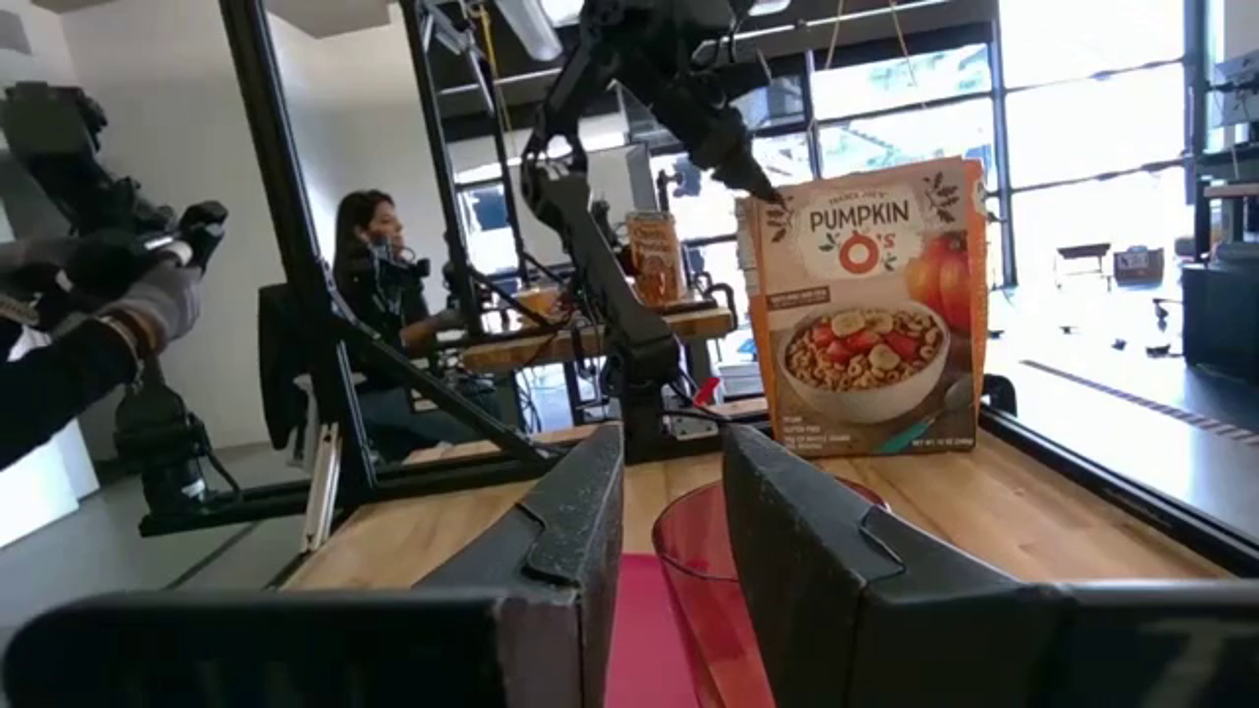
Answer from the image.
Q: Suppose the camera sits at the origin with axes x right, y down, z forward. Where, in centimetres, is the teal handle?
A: (29.5, 7.8, 65.8)
